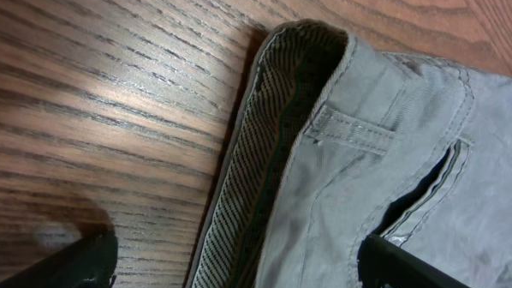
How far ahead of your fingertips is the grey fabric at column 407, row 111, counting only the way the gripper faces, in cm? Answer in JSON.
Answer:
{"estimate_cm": 3.6}
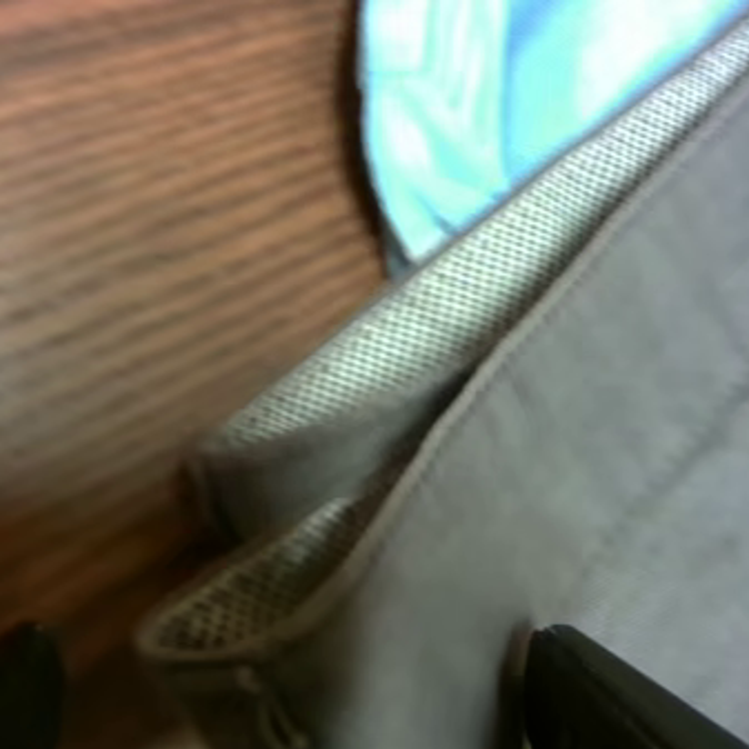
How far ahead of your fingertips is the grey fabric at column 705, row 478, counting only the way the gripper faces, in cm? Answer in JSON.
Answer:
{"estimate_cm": 3.3}
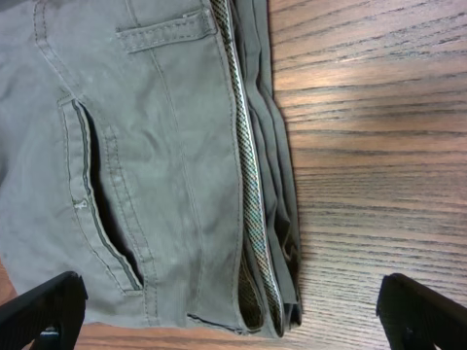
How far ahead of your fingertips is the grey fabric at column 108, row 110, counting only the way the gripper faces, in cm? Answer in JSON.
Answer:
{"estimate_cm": 11.2}
